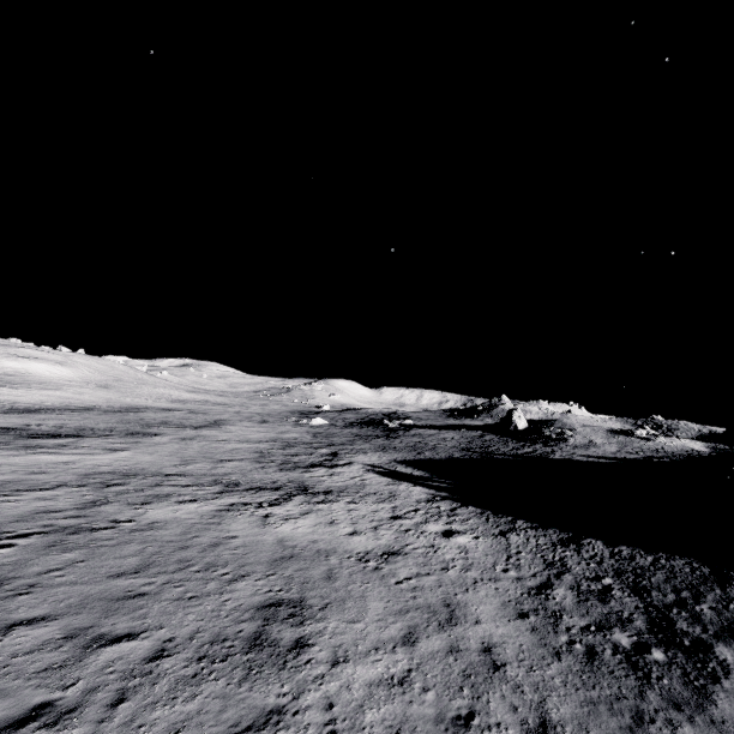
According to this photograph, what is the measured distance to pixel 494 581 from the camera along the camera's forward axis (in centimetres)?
1470

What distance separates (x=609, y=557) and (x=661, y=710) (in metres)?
9.67

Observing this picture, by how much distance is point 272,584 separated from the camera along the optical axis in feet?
41.0

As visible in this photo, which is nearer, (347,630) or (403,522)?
(347,630)

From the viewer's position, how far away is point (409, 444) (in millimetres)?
49708

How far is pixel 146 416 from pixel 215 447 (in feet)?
76.1

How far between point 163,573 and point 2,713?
17.9 feet

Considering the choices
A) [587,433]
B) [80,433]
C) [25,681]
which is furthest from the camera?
[587,433]

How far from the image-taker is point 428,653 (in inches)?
395

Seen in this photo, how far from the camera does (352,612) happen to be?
11494mm

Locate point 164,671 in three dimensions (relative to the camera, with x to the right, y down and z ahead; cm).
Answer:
(-441, 667, 829)

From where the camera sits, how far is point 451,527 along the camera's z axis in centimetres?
2051

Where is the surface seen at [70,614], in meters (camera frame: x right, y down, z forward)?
(-7.60, 6.38, 9.72)

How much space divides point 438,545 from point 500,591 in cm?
416

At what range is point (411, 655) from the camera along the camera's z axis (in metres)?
9.87

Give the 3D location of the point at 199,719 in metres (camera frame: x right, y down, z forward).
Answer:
(-3.19, 6.73, 7.23)

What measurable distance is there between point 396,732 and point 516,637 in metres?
5.33

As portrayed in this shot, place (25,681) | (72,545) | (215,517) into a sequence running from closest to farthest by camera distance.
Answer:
(25,681) → (72,545) → (215,517)

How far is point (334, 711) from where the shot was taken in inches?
307

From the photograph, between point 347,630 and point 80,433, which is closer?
point 347,630

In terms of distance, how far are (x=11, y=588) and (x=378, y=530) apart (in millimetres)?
13476

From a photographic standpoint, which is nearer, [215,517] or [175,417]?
[215,517]

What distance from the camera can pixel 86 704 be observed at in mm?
7223
